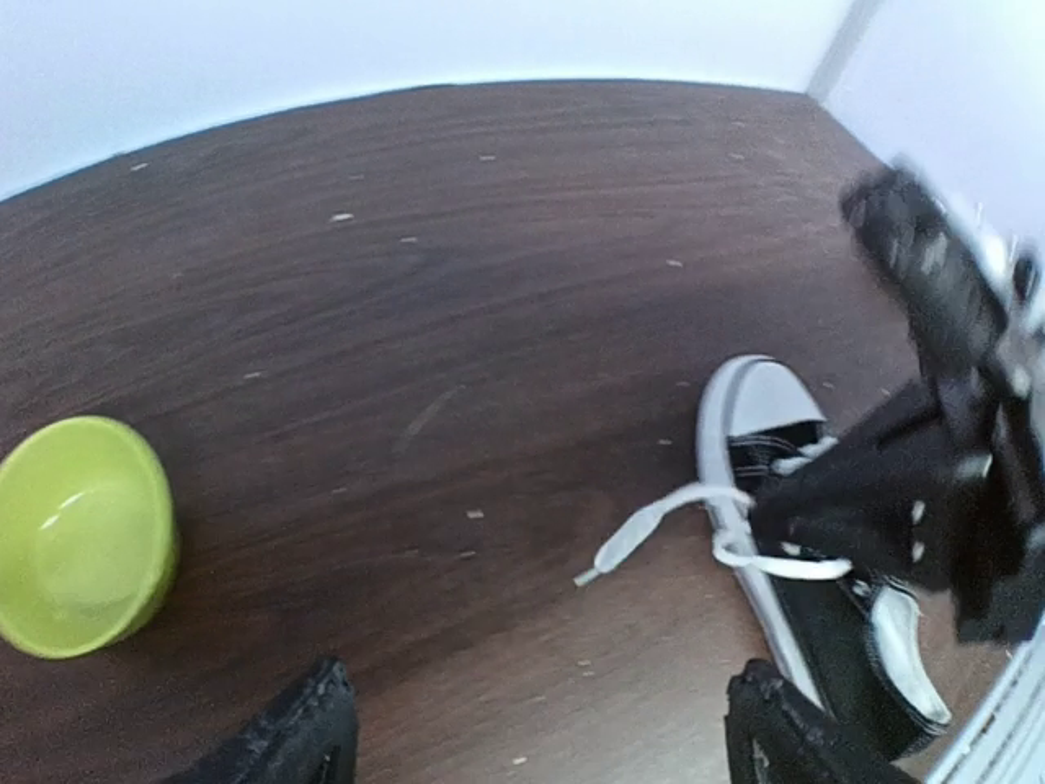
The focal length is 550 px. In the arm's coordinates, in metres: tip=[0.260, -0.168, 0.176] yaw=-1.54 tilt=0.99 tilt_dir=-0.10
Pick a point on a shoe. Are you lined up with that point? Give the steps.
Shoe: pixel (840, 628)
Where the gripper would land if it went straight down: (473, 704)
Error right in the picture ≈ 0.193 m
Error up in the picture ≈ 0.029 m
Picture right, in the arm's axes = (cos(yaw), sin(yaw)) = (cos(-1.54), sin(-1.54)) = (0.031, -1.000)
Picture up, in the arm's axes = (-sin(yaw), cos(yaw)) = (1.000, 0.031)
Move = error right × picture right + error up × picture up = 0.193 × (0.031, -1.000) + 0.029 × (1.000, 0.031) = (0.035, -0.192) m
Target = tip + move = (0.260, -0.168) + (0.035, -0.192) = (0.295, -0.360) m
Length of the move = √(0.035² + (-0.192)²) = 0.195 m
Lined up (within 0.02 m)? 0.195 ≥ 0.02, so no
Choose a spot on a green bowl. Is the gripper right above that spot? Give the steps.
Green bowl: pixel (88, 538)
Where the gripper would land if it went straight down: (473, 704)
Error right in the picture ≈ -0.207 m
Error up in the picture ≈ 0.050 m
Picture right, in the arm's axes = (cos(yaw), sin(yaw)) = (cos(-1.54), sin(-1.54)) = (0.031, -1.000)
Picture up, in the arm's axes = (-sin(yaw), cos(yaw)) = (1.000, 0.031)
Move = error right × picture right + error up × picture up = -0.207 × (0.031, -1.000) + 0.050 × (1.000, 0.031) = (0.044, 0.209) m
Target = tip + move = (0.260, -0.168) + (0.044, 0.209) = (0.304, 0.041) m
Length of the move = √(0.044² + 0.209²) = 0.214 m
Lined up (within 0.02 m)? 0.214 ≥ 0.02, so no
